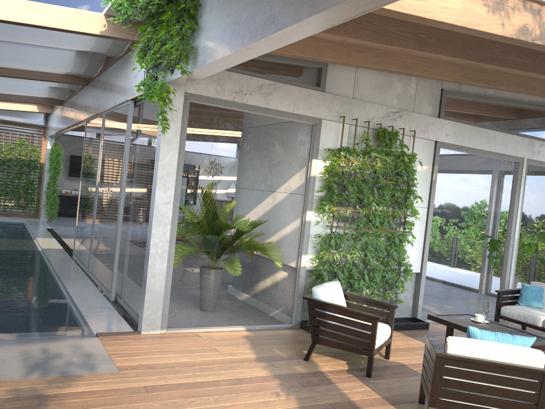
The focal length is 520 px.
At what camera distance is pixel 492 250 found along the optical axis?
8.26m

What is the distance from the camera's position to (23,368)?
14.0 ft

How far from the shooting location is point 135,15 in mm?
5379

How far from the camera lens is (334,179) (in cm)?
639

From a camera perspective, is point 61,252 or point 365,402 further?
point 61,252

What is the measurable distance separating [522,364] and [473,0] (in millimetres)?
2985

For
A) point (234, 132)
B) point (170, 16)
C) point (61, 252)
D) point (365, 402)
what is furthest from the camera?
point (61, 252)

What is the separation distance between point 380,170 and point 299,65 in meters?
1.72

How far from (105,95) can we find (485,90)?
600 cm

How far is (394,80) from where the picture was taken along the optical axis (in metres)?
7.03

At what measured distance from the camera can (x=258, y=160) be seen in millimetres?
6148

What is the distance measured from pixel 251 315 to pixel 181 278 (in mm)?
1032

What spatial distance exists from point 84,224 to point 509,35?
24.3 feet

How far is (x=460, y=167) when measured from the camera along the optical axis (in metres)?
7.79

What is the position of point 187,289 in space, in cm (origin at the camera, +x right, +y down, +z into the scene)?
(-96, 96, 583)

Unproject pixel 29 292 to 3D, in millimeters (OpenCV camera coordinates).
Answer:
(-3428, 1235, 7236)

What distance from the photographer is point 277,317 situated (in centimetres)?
643

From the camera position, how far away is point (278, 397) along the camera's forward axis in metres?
4.25

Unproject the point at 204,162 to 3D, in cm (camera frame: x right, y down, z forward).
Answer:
(-77, -47, 582)

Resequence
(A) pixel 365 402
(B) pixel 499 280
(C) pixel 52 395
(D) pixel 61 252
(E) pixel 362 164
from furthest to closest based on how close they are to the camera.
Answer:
(D) pixel 61 252, (B) pixel 499 280, (E) pixel 362 164, (A) pixel 365 402, (C) pixel 52 395

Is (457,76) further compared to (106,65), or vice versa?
(106,65)

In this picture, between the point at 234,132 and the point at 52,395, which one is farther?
the point at 234,132

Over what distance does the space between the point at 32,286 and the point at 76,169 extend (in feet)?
40.6
